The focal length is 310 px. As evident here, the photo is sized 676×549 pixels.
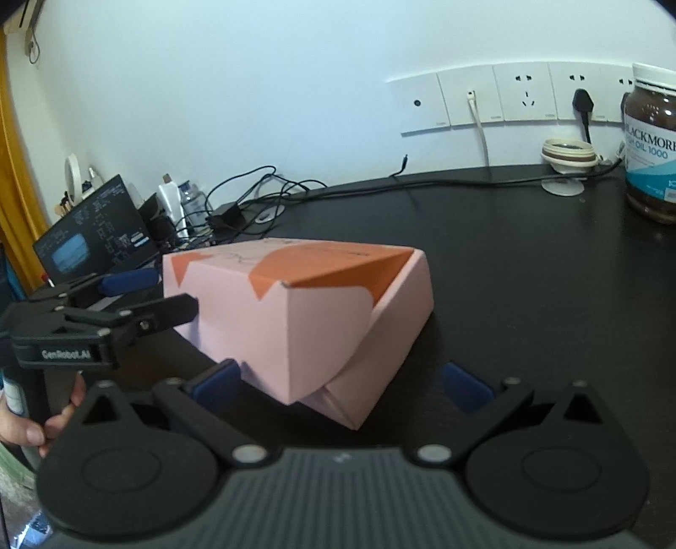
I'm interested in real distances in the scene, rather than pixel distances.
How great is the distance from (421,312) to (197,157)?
28.00 inches

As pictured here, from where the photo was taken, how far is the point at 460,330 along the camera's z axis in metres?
0.215

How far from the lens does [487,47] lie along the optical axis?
30.5cm

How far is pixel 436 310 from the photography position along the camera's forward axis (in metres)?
0.239

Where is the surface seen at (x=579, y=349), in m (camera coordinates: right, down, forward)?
(0.160, 0.042, 0.160)

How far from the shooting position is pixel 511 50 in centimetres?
29.1

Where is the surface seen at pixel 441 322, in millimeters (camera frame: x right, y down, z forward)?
(78, 27, 228)

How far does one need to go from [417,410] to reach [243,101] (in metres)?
0.620

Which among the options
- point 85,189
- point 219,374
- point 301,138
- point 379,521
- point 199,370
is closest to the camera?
point 379,521

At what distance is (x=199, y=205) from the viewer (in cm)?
74.4

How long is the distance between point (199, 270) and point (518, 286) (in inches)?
9.26

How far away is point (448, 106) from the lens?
0.391 m

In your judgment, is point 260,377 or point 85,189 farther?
point 85,189

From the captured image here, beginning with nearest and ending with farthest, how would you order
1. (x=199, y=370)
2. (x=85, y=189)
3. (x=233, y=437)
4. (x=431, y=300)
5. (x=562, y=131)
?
(x=233, y=437), (x=431, y=300), (x=199, y=370), (x=562, y=131), (x=85, y=189)

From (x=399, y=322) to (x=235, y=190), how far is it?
2.095 feet

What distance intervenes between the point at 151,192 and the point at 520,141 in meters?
1.020

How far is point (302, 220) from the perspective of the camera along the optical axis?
482 mm

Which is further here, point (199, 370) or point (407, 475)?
point (199, 370)

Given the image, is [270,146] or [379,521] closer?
[379,521]

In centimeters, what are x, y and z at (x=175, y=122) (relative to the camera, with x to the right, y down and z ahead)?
(-41.6, -41.6, 62.9)

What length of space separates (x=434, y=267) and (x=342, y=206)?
0.769 feet

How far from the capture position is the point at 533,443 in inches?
2.04

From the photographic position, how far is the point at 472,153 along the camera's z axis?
42.9 cm
